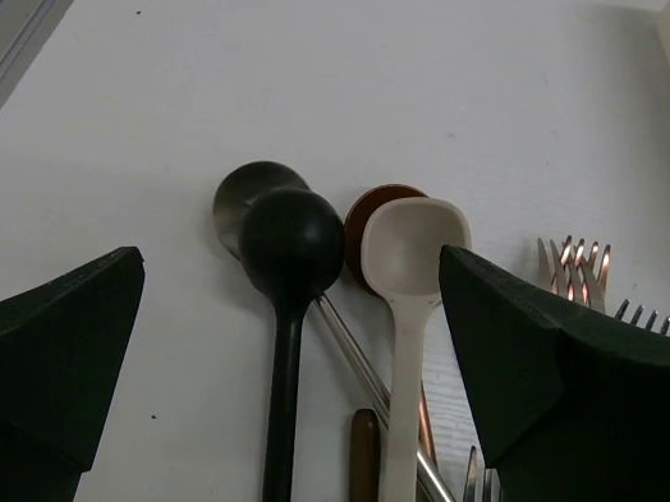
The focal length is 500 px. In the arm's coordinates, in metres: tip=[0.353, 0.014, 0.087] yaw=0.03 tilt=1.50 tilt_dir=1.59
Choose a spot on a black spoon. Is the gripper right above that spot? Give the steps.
Black spoon: pixel (290, 245)
Going straight down, the gripper lands at: (284, 329)
Offset right in the image ≈ 0.002 m
Offset up in the image ≈ 0.027 m
Image right, in the arm's axes = (cos(yaw), sin(yaw)) = (cos(0.03), sin(0.03)) = (1.000, 0.030)
Image up, in the arm's axes = (-sin(yaw), cos(yaw)) = (-0.030, 1.000)
Move = offset right * image right + offset up * image up = 0.002 * (1.000, 0.030) + 0.027 * (-0.030, 1.000) = (0.001, 0.027) m
Target = tip + move = (0.353, 0.014) + (0.001, 0.027) = (0.354, 0.041) m
Length of the move = sqrt(0.001^2 + 0.027^2) = 0.027 m
Lined up (within 0.02 m)? 0.027 >= 0.02, so no
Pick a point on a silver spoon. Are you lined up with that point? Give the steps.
Silver spoon: pixel (253, 179)
Going straight down, the gripper lands at: (284, 329)
Offset right in the image ≈ -0.015 m
Offset up in the image ≈ 0.066 m
Image right, in the arm's axes = (cos(yaw), sin(yaw)) = (cos(0.03), sin(0.03)) = (1.000, 0.030)
Image up, in the arm's axes = (-sin(yaw), cos(yaw)) = (-0.030, 1.000)
Move = offset right * image right + offset up * image up = -0.015 * (1.000, 0.030) + 0.066 * (-0.030, 1.000) = (-0.017, 0.066) m
Target = tip + move = (0.353, 0.014) + (-0.017, 0.066) = (0.336, 0.080) m
Length of the move = sqrt((-0.017)^2 + 0.066^2) = 0.068 m
Lined up (within 0.02 m)? 0.068 >= 0.02, so no
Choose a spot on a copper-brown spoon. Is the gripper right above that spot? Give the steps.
Copper-brown spoon: pixel (384, 194)
Going straight down, the gripper lands at: (284, 329)
Offset right in the image ≈ 0.044 m
Offset up in the image ≈ 0.061 m
Image right, in the arm's axes = (cos(yaw), sin(yaw)) = (cos(0.03), sin(0.03)) = (1.000, 0.030)
Image up, in the arm's axes = (-sin(yaw), cos(yaw)) = (-0.030, 1.000)
Move = offset right * image right + offset up * image up = 0.044 * (1.000, 0.030) + 0.061 * (-0.030, 1.000) = (0.042, 0.062) m
Target = tip + move = (0.353, 0.014) + (0.042, 0.062) = (0.395, 0.076) m
Length of the move = sqrt(0.042^2 + 0.062^2) = 0.075 m
Lined up (within 0.02 m)? 0.075 >= 0.02, so no
